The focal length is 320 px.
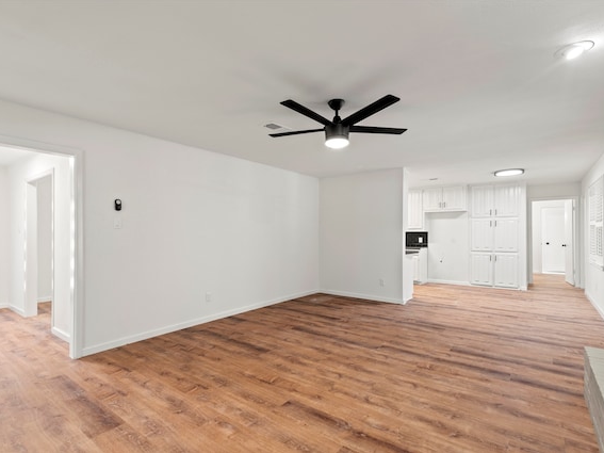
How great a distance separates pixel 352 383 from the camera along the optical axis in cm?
276

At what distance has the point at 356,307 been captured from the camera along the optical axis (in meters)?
5.52

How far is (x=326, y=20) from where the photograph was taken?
5.76 ft

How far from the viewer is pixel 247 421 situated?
222 centimetres

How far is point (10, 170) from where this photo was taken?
5.56 meters

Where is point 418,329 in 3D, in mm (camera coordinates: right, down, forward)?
(1533, 1365, 4246)

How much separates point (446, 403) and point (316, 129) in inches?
103

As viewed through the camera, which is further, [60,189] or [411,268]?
[411,268]

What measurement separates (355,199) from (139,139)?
398cm

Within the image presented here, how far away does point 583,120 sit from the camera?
11.0 feet

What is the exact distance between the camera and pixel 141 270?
3830 millimetres

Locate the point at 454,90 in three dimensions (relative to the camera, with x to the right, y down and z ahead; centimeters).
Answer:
(124, -111, 262)

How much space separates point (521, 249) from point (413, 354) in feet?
17.7

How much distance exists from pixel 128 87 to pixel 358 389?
3.11m

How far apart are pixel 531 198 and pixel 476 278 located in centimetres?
240

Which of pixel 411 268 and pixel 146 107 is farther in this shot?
pixel 411 268

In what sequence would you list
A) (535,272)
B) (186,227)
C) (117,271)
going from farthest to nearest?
(535,272), (186,227), (117,271)

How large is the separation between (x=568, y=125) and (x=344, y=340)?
11.3 feet

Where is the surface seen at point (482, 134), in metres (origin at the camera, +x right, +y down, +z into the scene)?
(2.14, -1.09, 3.82)

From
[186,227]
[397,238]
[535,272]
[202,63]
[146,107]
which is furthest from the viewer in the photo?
[535,272]

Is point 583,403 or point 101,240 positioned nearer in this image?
point 583,403

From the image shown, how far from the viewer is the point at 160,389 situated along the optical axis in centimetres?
265

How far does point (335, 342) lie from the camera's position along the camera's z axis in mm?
3774
